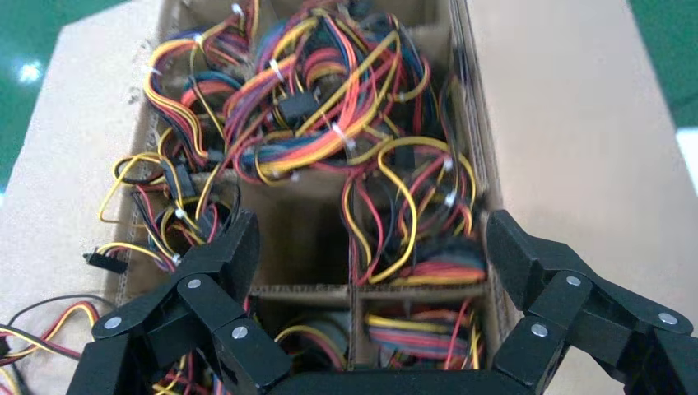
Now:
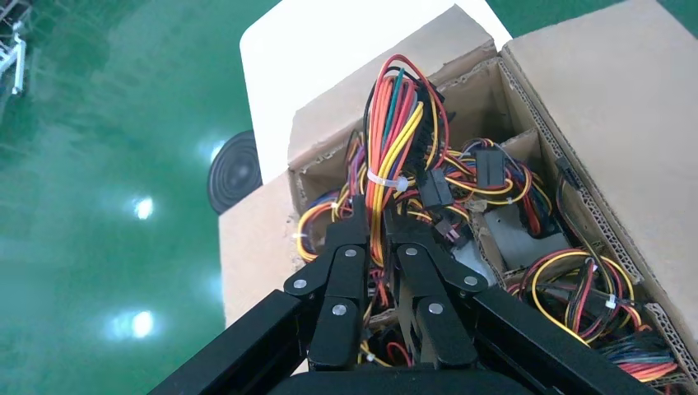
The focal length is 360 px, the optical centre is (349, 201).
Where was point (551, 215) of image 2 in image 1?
[432, 126]
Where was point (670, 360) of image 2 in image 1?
[480, 266]
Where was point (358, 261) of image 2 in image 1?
on the gripper
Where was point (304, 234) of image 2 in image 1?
[155, 64]
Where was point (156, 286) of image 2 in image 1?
[8, 151]
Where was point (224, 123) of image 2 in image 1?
out of view
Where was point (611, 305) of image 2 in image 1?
[449, 202]
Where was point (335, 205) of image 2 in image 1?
[203, 37]
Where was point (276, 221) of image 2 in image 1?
[129, 44]
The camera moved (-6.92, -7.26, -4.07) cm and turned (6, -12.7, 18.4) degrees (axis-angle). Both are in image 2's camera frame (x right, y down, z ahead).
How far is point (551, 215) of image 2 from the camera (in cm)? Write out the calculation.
Same point in image 1: (432, 126)
Lens distortion: small
Corrected for the turn = (432, 126) rotated by (-6, 12.7, -18.4) degrees = (494, 124)
Disparity in y = 124 - 215 = -91 px
Pixels from centre = 124 - 201 = -77 px
Depth = (focal length × move down - pixels from centre × move ahead) / disparity = (360 × (-7.26) - (-77) × (-4.07)) / (-91) = (-2613.6 - 313.39) / (-91) = -2926.99 / (-91) = 32.2 cm
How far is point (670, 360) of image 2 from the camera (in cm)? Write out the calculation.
Same point in image 1: (480, 266)
Lens distortion: small
Corrected for the turn = (480, 266) rotated by (-6, 12.7, -18.4) degrees = (606, 250)
Disparity in y = 250 - 360 = -110 px
Pixels from centre = 250 - 201 = 49 px
Depth = (focal length × move down - pixels from centre × move ahead) / disparity = (360 × (-7.26) - 49 × (-4.07)) / (-110) = (-2613.6 - (-199.43)) / (-110) = -2414.17 / (-110) = 21.9 cm
